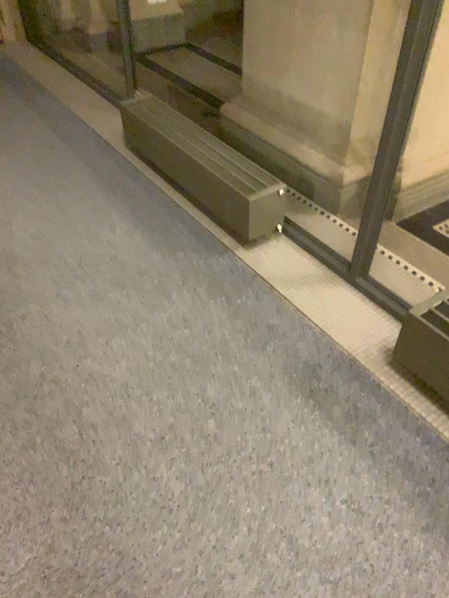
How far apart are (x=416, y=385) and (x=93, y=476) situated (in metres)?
1.04

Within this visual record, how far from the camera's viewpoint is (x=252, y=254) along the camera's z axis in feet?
7.03

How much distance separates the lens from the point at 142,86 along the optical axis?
11.9 ft

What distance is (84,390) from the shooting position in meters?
1.63

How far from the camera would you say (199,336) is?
5.94ft

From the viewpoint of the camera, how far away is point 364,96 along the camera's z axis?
82.4 inches

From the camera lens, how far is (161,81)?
3.69 meters

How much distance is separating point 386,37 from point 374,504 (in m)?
1.80

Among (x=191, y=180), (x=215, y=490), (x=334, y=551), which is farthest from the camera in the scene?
(x=191, y=180)

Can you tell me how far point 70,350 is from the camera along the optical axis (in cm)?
176

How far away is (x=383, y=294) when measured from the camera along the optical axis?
1.81 meters

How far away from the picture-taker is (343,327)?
1.85 metres

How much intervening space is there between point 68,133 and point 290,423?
235cm

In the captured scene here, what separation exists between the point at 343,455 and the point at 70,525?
30.9 inches

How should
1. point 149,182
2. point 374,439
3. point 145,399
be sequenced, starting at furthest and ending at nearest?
point 149,182 → point 145,399 → point 374,439

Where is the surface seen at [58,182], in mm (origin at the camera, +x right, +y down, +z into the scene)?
(-876, -586, 2625)

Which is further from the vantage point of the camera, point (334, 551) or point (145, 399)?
point (145, 399)

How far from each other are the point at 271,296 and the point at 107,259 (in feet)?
2.40

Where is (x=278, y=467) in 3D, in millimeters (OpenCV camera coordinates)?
(158, 504, 1428)

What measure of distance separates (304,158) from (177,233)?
0.76 metres

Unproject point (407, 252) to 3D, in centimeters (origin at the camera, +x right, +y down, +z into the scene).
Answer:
(81, -18, 219)

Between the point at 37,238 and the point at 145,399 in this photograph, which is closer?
the point at 145,399

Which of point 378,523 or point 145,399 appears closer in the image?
point 378,523
